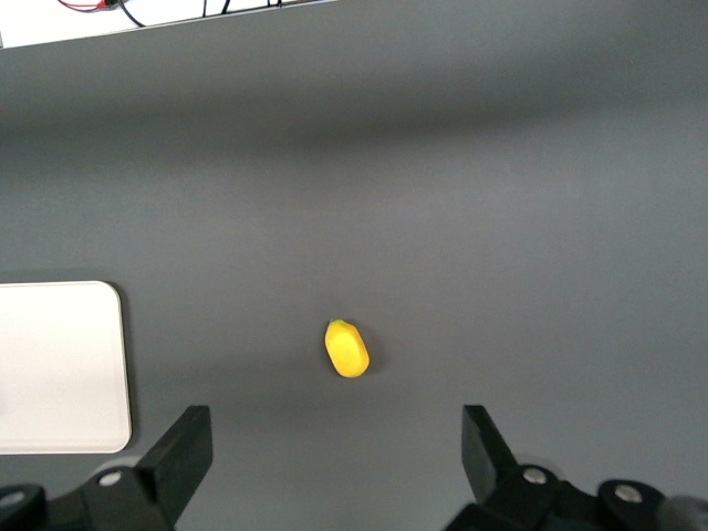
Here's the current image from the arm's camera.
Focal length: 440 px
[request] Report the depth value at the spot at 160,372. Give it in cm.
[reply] 61.5 centimetres
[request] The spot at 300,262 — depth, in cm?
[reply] 58.5 centimetres
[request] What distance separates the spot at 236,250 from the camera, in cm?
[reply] 59.0 centimetres
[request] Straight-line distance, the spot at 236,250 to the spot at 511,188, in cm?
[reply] 36.9 centimetres
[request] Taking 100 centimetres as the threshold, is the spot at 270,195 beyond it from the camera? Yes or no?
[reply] No
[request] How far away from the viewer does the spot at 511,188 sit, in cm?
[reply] 56.0 centimetres
